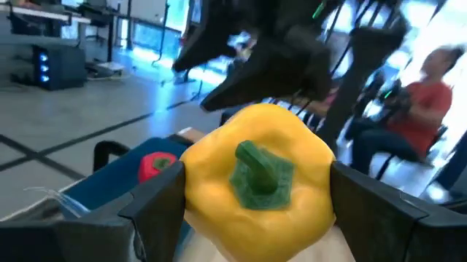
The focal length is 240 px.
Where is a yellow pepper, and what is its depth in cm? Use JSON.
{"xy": [258, 162], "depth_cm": 8.9}
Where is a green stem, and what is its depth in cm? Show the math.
Pixel: (263, 179)
Endpoints: (245, 141), (269, 193)
Apparent span = sqrt((269 - 245)**2 + (193 - 141)**2) = 57 px
True span ~ 2.3 cm
Distance from the camera = focal length * true span / apparent span = 240 * 2.3 / 57 = 9.7 cm
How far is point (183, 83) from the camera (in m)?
4.563
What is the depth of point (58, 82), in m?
2.821
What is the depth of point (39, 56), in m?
2.684
